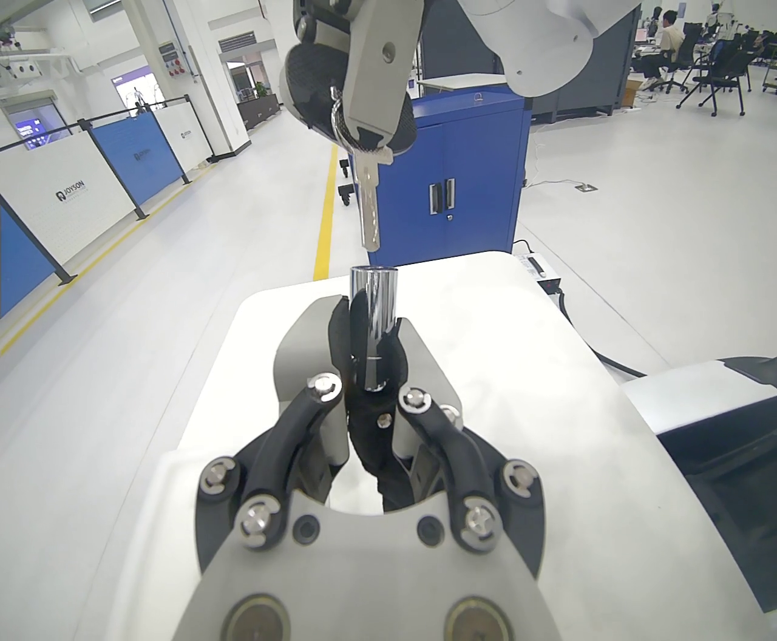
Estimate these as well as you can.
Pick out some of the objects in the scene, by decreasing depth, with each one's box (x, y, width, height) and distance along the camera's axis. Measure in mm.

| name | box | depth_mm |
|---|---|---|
| white partition panel | [154, 102, 58, 70] | 4532 |
| blue partition panel | [93, 113, 89, 91] | 3679 |
| cardboard box | [622, 79, 21, 28] | 3581 |
| gray metal cabinet | [421, 0, 219, 121] | 3143 |
| white power adapter box | [515, 253, 45, 41] | 1453 |
| blue metal cabinet | [370, 89, 161, 176] | 1076 |

